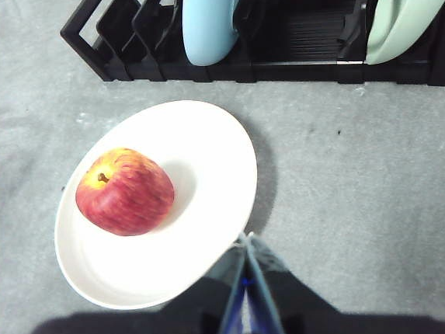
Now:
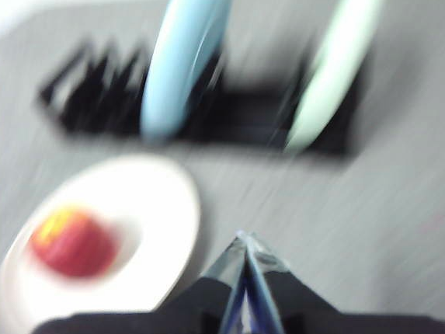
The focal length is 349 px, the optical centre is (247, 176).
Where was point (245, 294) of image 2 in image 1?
on the gripper
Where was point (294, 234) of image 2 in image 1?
[379, 177]
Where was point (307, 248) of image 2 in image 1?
[396, 193]
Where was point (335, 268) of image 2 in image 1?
[435, 217]
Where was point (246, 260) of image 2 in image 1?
on the gripper
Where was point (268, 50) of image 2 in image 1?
out of view
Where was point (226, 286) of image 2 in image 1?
on the gripper
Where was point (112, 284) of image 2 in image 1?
[171, 238]
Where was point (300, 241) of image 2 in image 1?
[386, 185]
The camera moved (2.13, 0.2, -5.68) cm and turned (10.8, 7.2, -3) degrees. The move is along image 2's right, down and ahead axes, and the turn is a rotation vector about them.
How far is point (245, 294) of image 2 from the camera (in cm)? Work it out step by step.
Same point in image 1: it moves with the camera, so can't triangulate
Depth: about 12.0 cm
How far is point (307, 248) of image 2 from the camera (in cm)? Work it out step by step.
Same point in image 1: (396, 193)
Lens distortion: small
Without the rotation = (396, 193) rotated by (-10.8, -7.2, 3) degrees = (347, 265)
Parallax in x = 347 - 307 = 40 px
Pixels from centre = 347 - 247 = 100 px
Depth = (focal length * move right - pixels from centre * move ahead) / parallax = (349 * 2.13 - 100 * (-5.68)) / 40 = (743.37 - (-568)) / 40 = 1311.37 / 40 = 32.8 cm
